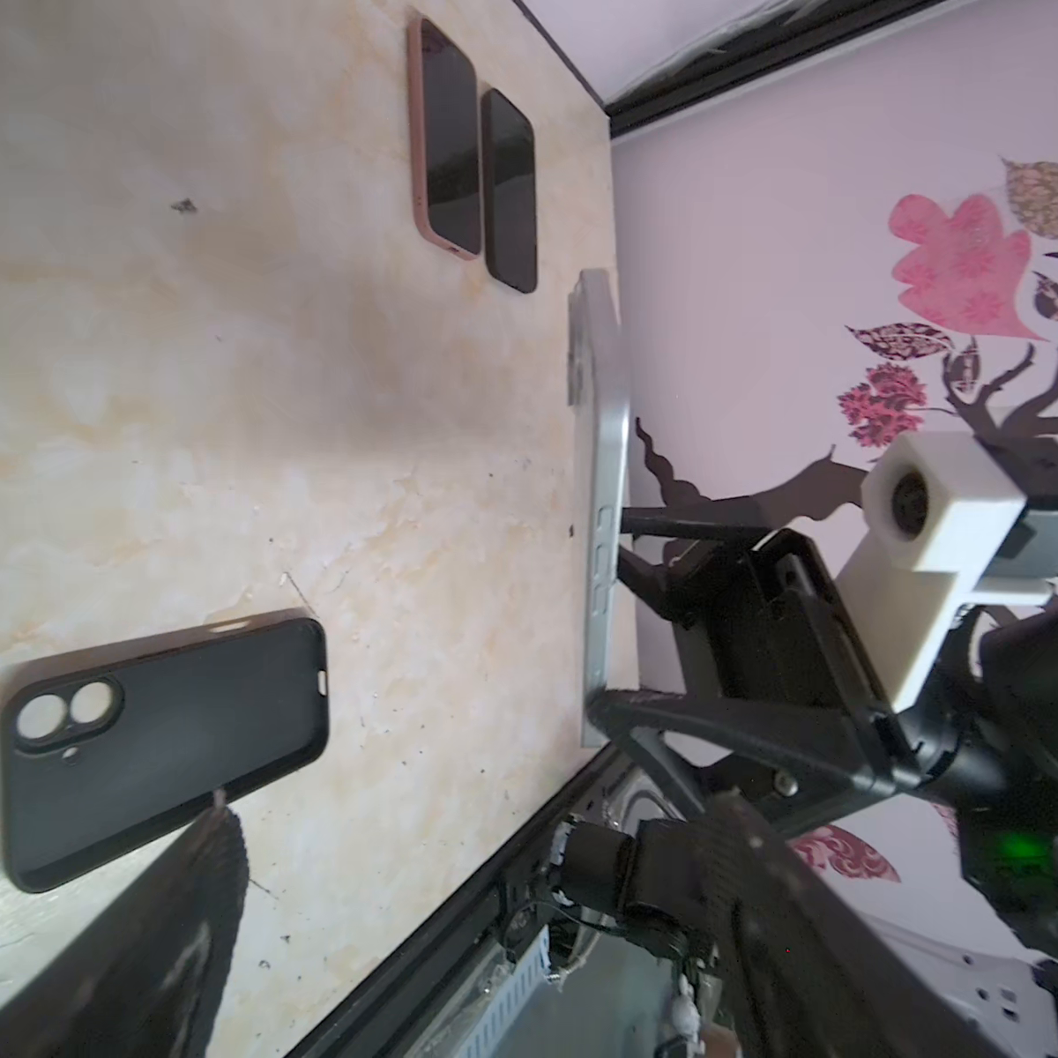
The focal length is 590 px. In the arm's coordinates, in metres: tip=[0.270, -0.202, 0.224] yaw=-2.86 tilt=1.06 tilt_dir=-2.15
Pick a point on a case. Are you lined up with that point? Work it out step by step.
Case: pixel (163, 741)
Spot straight below the gripper: (1, 702)
Gap right in the picture ≈ 0.061 m
Gap up in the picture ≈ -0.025 m
Picture right, in the arm's axes = (cos(yaw), sin(yaw)) = (cos(-2.86), sin(-2.86)) = (-0.961, -0.278)
Picture up, in the arm's axes = (-sin(yaw), cos(yaw)) = (0.278, -0.961)
Move = gap right × picture right + gap up × picture up = 0.061 × (-0.961, -0.278) + (-0.025) × (0.278, -0.961) = (-0.066, 0.007) m
Target = tip + move = (0.270, -0.202) + (-0.066, 0.007) = (0.204, -0.195) m
Distance to move = √((-0.066)² + 0.007²) = 0.066 m
Lined up (within 0.02 m)? 0.066 ≥ 0.02, so no
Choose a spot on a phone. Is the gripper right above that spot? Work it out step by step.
Phone: pixel (604, 512)
Spot straight below the gripper: (1, 702)
Gap right in the picture ≈ 0.059 m
Gap up in the picture ≈ 0.056 m
Picture right, in the arm's axes = (cos(yaw), sin(yaw)) = (cos(-2.86), sin(-2.86)) = (-0.961, -0.278)
Picture up, in the arm's axes = (-sin(yaw), cos(yaw)) = (0.278, -0.961)
Move = gap right × picture right + gap up × picture up = 0.059 × (-0.961, -0.278) + 0.056 × (0.278, -0.961) = (-0.041, -0.070) m
Target = tip + move = (0.270, -0.202) + (-0.041, -0.070) = (0.229, -0.272) m
Distance to move = √((-0.041)² + (-0.070)²) = 0.081 m
Lined up (within 0.02 m)? 0.081 ≥ 0.02, so no
